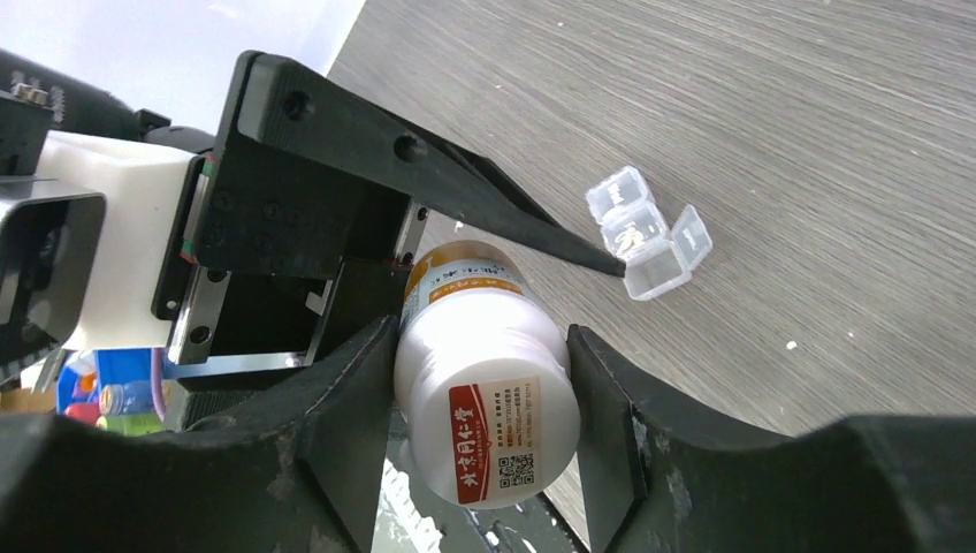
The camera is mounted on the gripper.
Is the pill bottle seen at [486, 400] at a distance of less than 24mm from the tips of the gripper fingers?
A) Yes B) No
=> B) No
